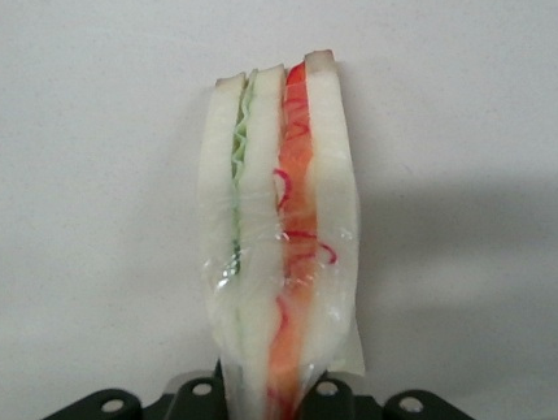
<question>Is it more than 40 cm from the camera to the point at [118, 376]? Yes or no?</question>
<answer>no</answer>
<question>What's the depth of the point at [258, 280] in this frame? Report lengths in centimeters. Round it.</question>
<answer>13</answer>
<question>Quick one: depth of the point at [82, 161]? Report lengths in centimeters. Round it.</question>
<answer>22</answer>
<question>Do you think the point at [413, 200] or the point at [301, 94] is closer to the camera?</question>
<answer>point at [301, 94]</answer>
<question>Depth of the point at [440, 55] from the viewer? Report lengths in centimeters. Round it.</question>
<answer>20</answer>
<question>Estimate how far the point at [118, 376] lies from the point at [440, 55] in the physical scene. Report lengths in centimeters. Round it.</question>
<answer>20</answer>
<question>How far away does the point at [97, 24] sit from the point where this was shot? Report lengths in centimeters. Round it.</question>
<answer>20</answer>
